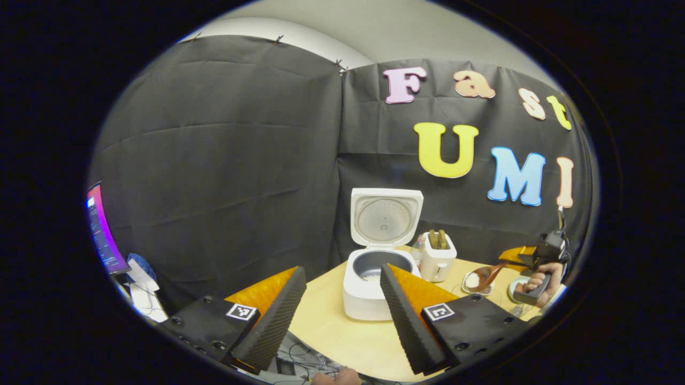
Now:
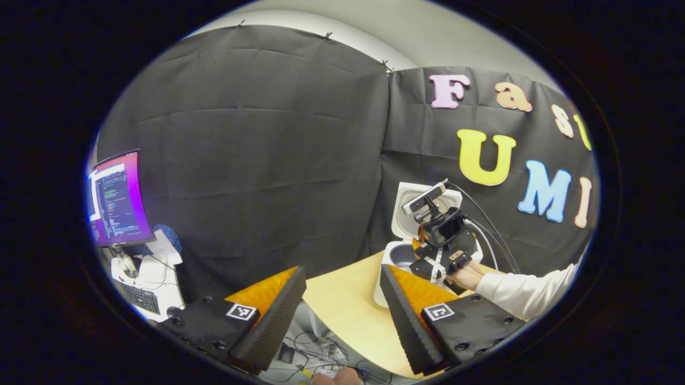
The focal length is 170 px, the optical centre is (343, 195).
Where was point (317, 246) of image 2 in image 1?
[284, 260]
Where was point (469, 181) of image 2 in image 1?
[431, 176]
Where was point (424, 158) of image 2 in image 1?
[382, 157]
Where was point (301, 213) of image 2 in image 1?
[260, 229]
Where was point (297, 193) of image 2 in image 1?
[252, 209]
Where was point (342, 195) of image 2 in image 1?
[300, 205]
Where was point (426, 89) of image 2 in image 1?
[380, 85]
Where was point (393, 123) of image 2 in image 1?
[347, 124]
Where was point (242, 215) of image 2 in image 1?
[202, 238]
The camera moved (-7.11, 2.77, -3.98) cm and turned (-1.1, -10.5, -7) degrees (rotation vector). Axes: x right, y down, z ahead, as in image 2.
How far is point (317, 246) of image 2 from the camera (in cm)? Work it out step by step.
Same point in image 1: (284, 260)
Lens distortion: too large to triangulate
Depth ~ 103.2 cm
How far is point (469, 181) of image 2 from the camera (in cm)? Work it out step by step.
Same point in image 1: (431, 176)
Lens distortion: too large to triangulate
Depth ~ 78.6 cm
